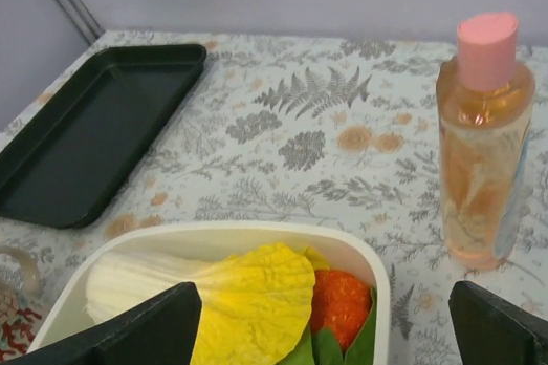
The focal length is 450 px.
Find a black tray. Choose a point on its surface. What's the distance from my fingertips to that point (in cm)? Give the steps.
Where the fingertips would meet: at (324, 290), depth: about 14.9 cm
Black tray: at (49, 183), depth: about 60.9 cm
Forward = object depth - fingertip depth = 60.9 - 14.9 = 46.0 cm
Right of the fingertips: about -37.4 cm
Down from the fingertips: about -8.8 cm
Distance = sqrt(forward^2 + right^2 + down^2) = sqrt(46.0^2 + (-37.4)^2 + (-8.8)^2) = 59.9 cm
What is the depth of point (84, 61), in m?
0.799
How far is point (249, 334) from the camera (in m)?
0.292
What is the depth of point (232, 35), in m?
0.710
